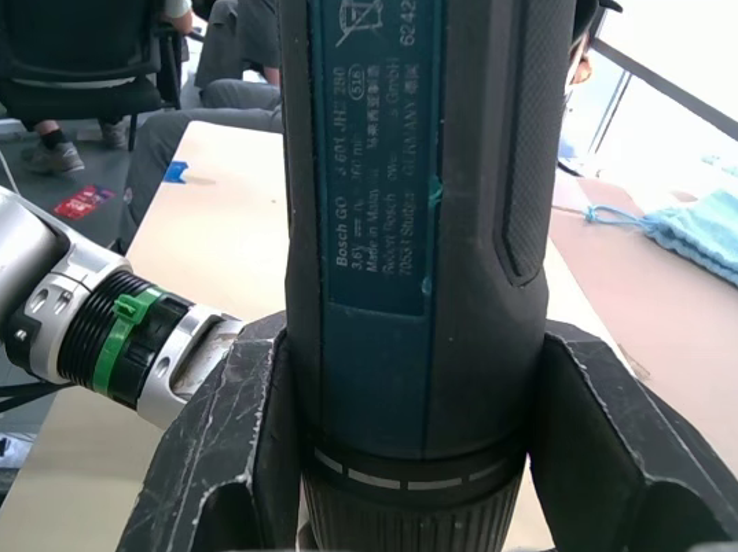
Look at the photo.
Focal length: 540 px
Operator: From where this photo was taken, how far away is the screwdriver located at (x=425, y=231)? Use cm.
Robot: about 6.2 cm
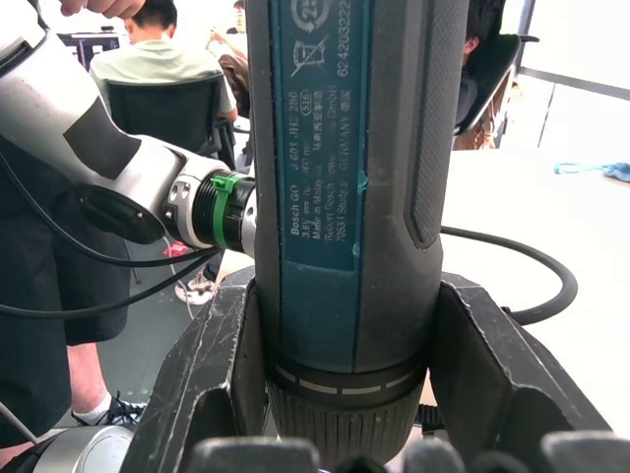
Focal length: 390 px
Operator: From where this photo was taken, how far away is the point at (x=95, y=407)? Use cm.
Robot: about 89.8 cm
